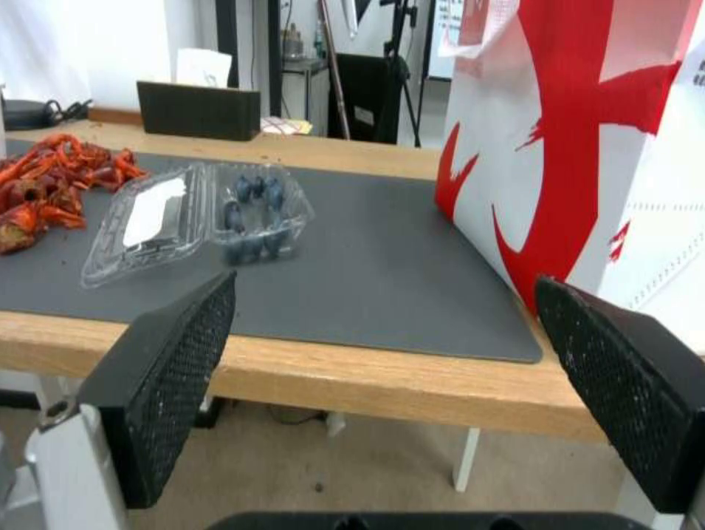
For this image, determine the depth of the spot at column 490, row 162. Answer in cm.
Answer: Roughly 35.3 cm.
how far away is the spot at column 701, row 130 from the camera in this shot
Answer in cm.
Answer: Roughly 21.1 cm.
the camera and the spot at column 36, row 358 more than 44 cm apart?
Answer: No.
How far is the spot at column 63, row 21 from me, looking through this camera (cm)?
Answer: Roughly 79.7 cm.
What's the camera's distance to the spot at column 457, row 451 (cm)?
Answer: Roughly 122.1 cm.
